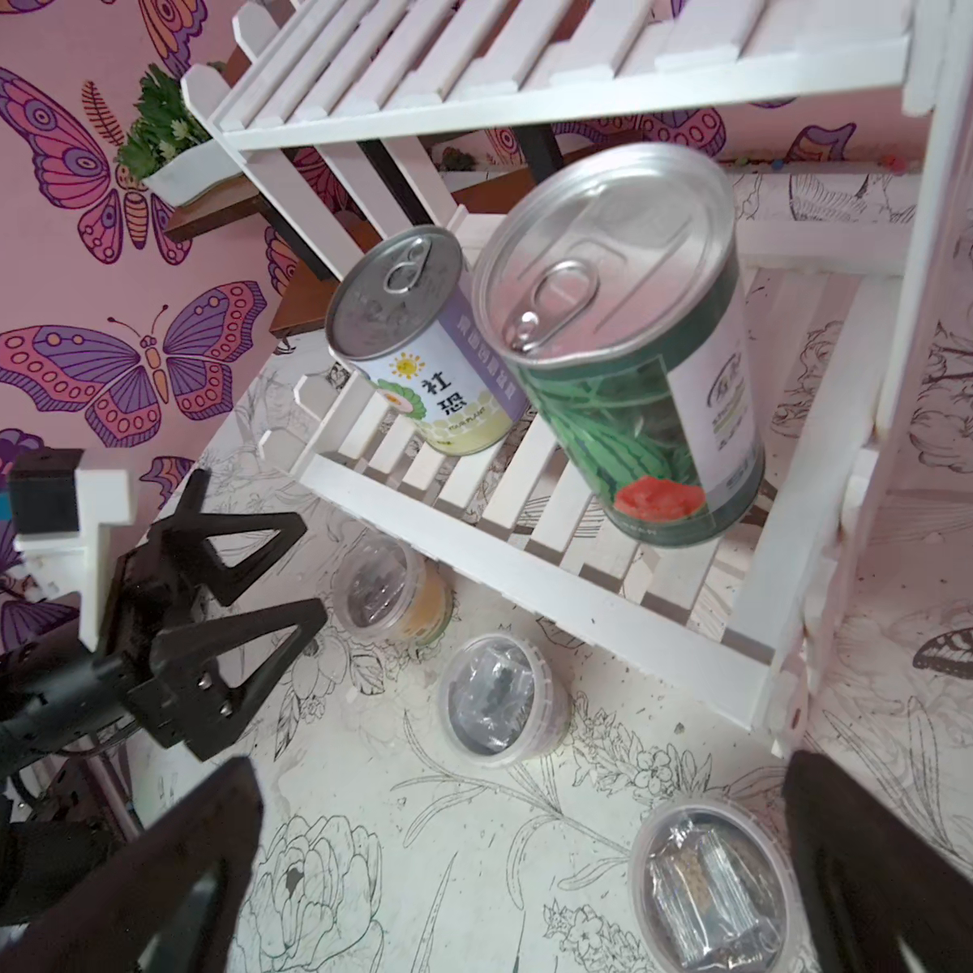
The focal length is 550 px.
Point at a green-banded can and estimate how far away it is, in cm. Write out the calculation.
Pixel: (605, 278)
Edge pixels: (507, 363), (746, 334)
Size in pixels = sqrt((746 - 507)^2 + (363 - 334)^2) = 241 px
Physical size ≈ 6.7 cm
Distance from the camera = focal length * physical size / size in pixels = 550 * 6.7 / 241 = 15.3 cm
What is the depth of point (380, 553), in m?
0.395
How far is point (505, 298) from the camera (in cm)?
16.0
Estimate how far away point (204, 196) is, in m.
0.566
